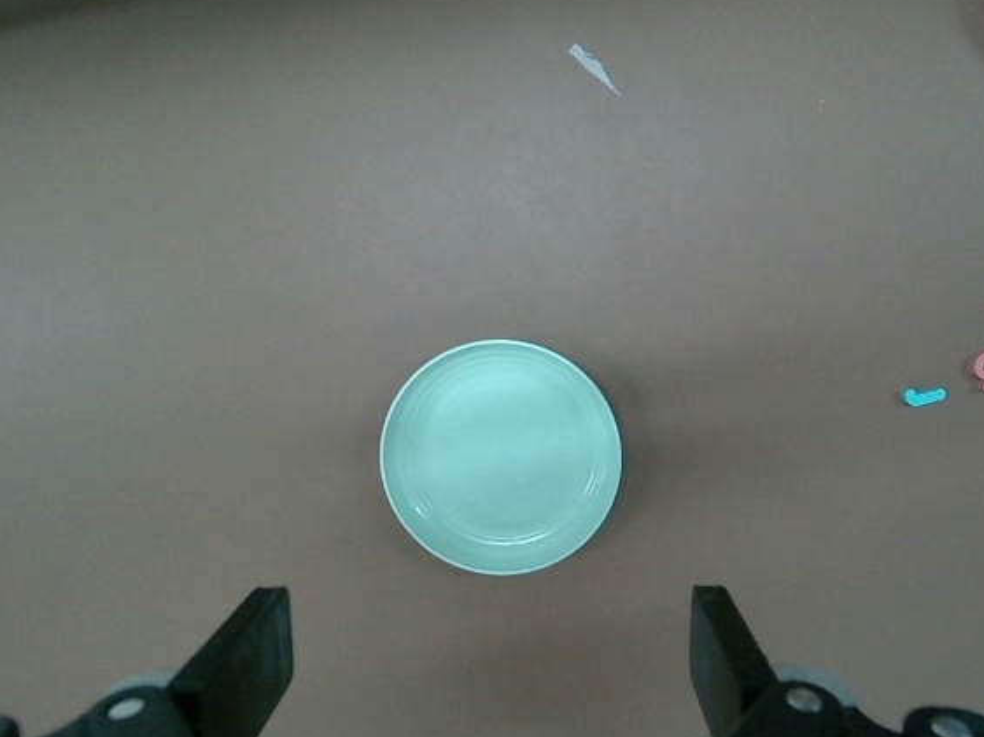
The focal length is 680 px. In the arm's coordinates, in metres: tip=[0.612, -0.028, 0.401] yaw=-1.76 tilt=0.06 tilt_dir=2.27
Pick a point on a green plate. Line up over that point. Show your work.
Green plate: at (501, 438)
Where the gripper would land: (543, 355)
Error right in the picture ≈ -0.037 m
Error up in the picture ≈ -0.072 m
Picture right, in the arm's axes = (cos(yaw), sin(yaw)) = (cos(-1.76), sin(-1.76)) = (-0.188, -0.982)
Picture up, in the arm's axes = (-sin(yaw), cos(yaw)) = (0.982, -0.188)
Move = error right · picture right + error up · picture up = -0.037 · (-0.188, -0.982) + (-0.072) · (0.982, -0.188) = (-0.064, 0.050) m
New position = tip + move = (0.612, -0.028) + (-0.064, 0.050) = (0.548, 0.022) m
Length of the move = √((-0.064)² + 0.050²) = 0.081 m
Lined up before the move (within 0.02 m)? 0.081 ≥ 0.02, so no
